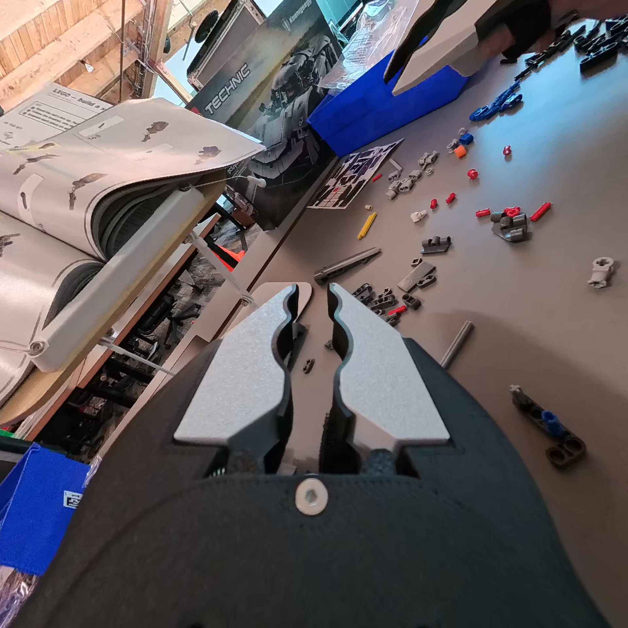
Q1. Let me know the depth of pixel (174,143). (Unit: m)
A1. About 0.315 m

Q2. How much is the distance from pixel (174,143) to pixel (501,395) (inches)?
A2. About 16.0 in

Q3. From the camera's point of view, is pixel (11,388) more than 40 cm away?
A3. No

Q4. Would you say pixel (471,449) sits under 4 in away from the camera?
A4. Yes

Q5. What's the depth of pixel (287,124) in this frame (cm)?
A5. About 55.8 cm

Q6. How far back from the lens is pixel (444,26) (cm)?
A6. About 19.2 cm

